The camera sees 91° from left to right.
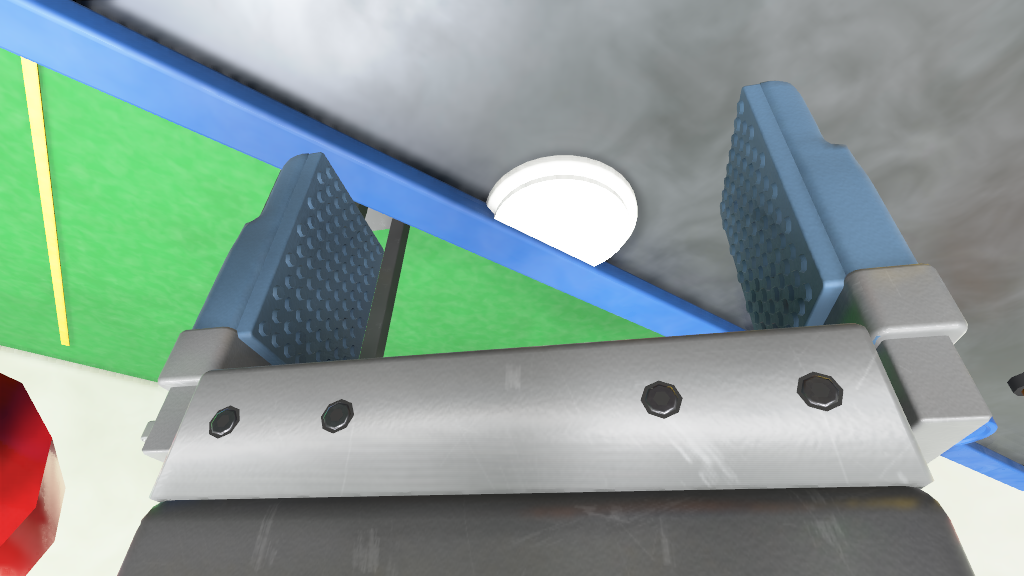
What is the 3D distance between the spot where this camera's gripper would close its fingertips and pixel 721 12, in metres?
0.167

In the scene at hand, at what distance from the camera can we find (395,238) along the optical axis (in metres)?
0.864

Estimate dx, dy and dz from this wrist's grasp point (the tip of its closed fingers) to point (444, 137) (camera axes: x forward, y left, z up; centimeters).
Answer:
(16.0, 4.3, 5.9)

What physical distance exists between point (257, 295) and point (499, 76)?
0.199m

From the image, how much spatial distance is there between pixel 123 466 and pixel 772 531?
3022 mm

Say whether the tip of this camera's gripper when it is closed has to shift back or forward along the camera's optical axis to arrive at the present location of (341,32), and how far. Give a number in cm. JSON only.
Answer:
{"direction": "forward", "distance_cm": 11.3}

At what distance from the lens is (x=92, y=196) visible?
4.995 ft

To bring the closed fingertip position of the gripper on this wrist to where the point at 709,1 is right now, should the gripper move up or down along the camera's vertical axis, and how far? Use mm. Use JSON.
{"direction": "up", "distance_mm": 101}

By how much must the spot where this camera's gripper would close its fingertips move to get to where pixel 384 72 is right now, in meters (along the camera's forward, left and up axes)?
(0.129, 0.070, 0.083)

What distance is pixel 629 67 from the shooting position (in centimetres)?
25.2

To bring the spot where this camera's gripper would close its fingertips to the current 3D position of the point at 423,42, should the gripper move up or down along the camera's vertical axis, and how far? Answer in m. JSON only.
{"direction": "up", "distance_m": 0.092}

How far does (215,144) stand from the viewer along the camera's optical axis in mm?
1353

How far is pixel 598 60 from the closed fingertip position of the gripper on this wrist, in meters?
0.153

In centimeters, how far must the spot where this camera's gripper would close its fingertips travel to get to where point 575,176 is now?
17.4

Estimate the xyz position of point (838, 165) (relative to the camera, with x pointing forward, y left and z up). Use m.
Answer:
(0.086, -0.056, 0.021)

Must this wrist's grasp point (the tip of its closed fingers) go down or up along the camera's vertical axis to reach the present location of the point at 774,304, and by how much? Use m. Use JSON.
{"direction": "down", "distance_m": 0.030}

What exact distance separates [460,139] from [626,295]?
170 millimetres

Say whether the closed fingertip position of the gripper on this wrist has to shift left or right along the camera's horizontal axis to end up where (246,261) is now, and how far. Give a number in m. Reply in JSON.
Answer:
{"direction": "left", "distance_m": 0.058}

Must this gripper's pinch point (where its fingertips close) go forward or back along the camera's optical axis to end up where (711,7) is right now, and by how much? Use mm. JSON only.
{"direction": "forward", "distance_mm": 99}

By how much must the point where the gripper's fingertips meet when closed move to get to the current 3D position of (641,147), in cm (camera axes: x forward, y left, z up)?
(16.2, -7.0, 5.4)
